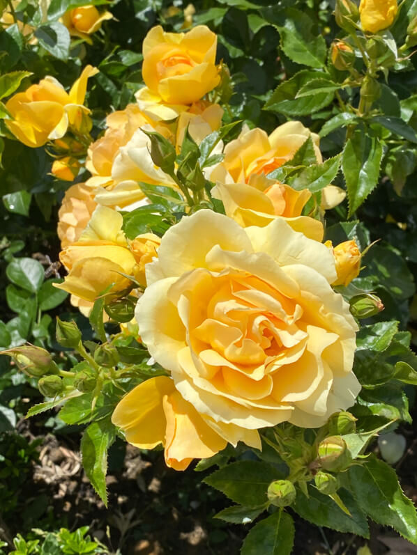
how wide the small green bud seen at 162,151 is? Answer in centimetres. I'd estimate 1.1 cm.
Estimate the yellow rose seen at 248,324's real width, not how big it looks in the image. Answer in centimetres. That'd be about 8.3 cm.
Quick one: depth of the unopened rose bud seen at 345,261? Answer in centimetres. The unopened rose bud seen at 345,261 sits about 38.7 cm away.
